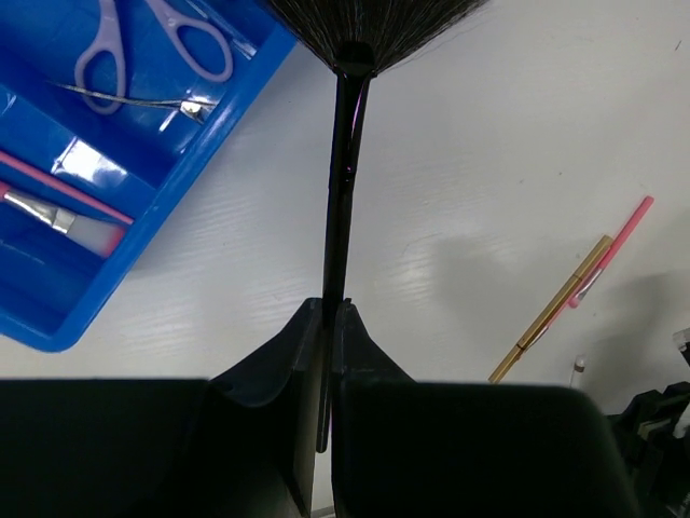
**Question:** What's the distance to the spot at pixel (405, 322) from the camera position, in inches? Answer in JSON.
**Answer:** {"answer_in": 13}

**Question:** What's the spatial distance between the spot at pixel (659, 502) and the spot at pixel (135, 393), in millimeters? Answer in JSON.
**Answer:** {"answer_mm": 387}

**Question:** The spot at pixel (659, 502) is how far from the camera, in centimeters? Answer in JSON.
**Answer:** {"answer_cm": 30}

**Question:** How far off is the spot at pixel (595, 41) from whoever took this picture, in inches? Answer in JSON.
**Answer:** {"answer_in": 11}

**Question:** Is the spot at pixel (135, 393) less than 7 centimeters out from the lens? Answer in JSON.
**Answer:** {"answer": true}

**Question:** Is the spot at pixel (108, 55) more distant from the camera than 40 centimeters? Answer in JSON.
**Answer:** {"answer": false}

